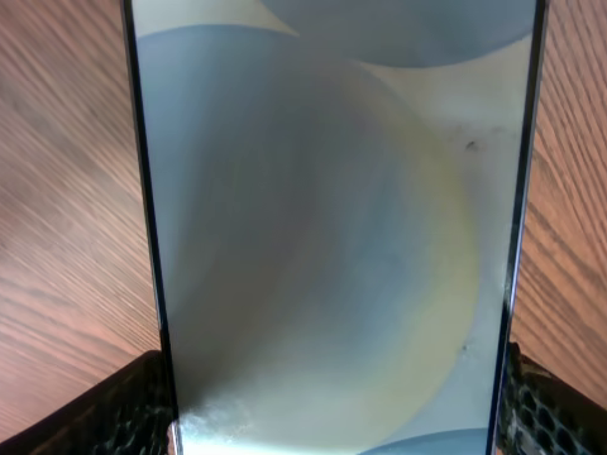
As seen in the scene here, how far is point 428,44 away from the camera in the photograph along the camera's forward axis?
6.8 cm

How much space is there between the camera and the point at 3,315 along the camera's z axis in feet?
0.919

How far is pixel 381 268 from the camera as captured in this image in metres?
0.078

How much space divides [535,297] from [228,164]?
0.252 metres

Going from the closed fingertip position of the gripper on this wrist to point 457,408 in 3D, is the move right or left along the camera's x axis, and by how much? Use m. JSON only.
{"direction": "right", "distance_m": 0.025}

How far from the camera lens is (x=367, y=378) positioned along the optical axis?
85 millimetres

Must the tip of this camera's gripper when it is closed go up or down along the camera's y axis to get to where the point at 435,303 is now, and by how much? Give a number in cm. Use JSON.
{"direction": "up", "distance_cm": 1.9}

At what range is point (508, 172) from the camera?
7.2cm

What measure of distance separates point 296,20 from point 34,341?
0.307 m

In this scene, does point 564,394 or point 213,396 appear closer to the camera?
point 564,394

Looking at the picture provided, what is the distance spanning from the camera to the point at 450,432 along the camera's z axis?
0.088 m

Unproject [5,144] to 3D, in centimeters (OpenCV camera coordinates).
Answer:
(-14.8, -4.2, 21.9)

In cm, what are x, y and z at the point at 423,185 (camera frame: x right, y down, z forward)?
(2.2, -0.8, 7.4)

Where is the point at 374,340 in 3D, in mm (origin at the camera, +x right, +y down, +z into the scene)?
(15, 23, 82)

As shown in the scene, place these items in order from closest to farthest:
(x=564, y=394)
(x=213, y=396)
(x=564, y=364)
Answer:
(x=564, y=394) → (x=213, y=396) → (x=564, y=364)

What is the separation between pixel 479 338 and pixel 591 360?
283 mm

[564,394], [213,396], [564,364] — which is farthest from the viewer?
[564,364]

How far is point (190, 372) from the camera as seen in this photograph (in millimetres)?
89

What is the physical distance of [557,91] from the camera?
190mm

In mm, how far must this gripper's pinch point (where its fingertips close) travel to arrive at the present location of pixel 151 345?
230

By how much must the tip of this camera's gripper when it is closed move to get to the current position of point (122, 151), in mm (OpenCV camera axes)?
(-99, -73, 123)

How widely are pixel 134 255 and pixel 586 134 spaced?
0.851ft

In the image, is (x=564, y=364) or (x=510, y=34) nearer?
(x=510, y=34)

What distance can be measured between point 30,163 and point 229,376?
0.639 feet

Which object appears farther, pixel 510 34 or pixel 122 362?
pixel 122 362

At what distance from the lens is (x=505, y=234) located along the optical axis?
75mm
